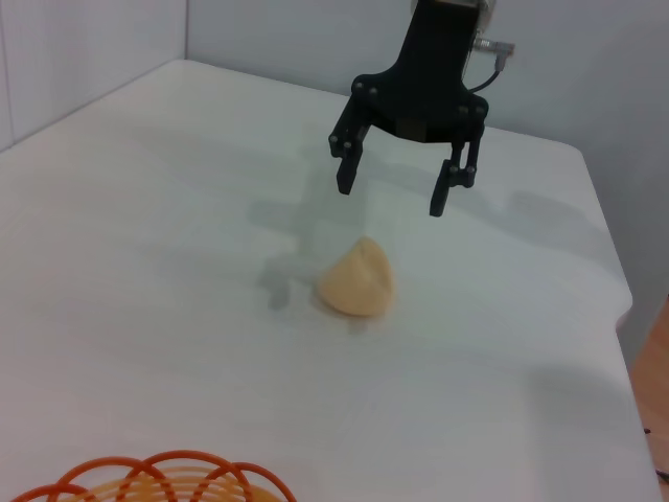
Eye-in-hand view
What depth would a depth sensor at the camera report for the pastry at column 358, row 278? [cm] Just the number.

46.3

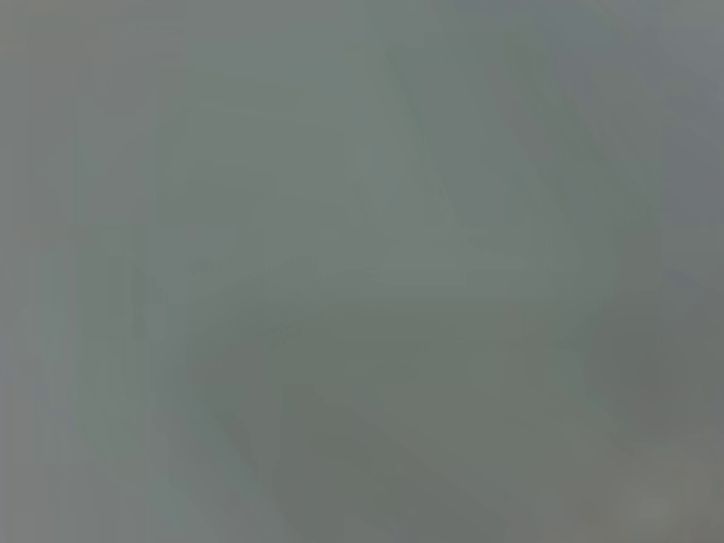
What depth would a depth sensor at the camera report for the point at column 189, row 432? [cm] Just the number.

27.3

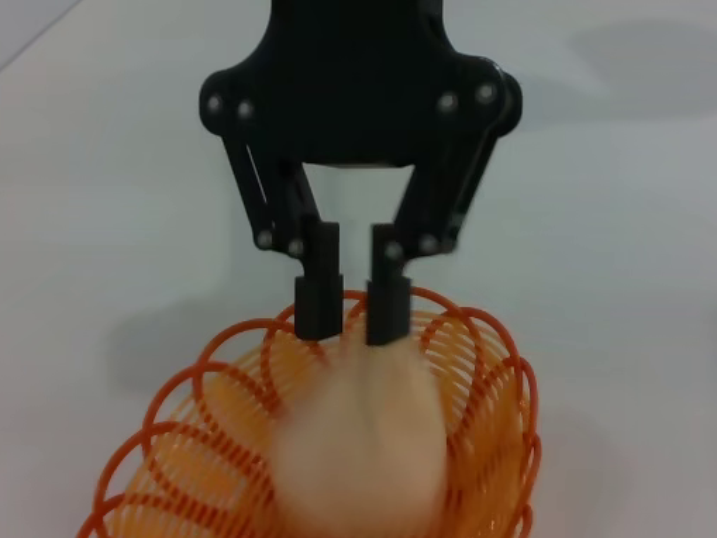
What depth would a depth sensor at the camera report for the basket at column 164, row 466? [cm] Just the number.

29.1

